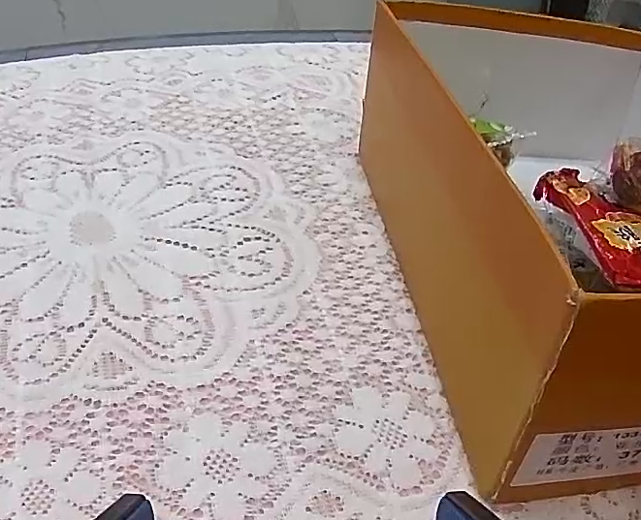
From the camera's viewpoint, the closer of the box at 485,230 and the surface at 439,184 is the box at 485,230.
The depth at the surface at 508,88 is 49.0 centimeters.
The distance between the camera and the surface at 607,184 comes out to 39.7 centimeters.
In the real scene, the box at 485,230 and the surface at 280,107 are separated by 30.7 centimeters, point to point.
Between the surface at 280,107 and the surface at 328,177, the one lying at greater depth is the surface at 280,107.
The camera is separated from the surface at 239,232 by 42.0 centimeters.
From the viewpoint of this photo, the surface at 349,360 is 34.5 centimeters away.
